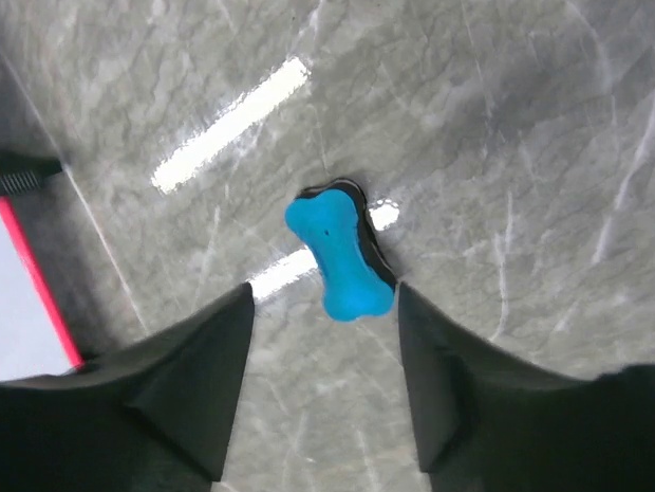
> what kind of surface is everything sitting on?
a glossy grey surface with a marble-like pattern.
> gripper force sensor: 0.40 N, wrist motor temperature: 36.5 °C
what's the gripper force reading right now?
0.40 N
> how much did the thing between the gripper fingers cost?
i can't tell its price from a photo.
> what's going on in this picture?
a gripper's two dark fingers are reaching toward a small blue and black bone-shaped object on a shiny grey surface, with part of a white thing with a red edge off to the left.
> i need the depth for the small blue eraser @ (336,257)
Give it in inches. Round it. Format: JSON
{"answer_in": 8}
> The small blue eraser @ (336,257) and pixel (184,439): distance? Give it in inches. Round it. Format: JSON
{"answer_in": 5}
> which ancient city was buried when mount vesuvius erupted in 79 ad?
pompeii
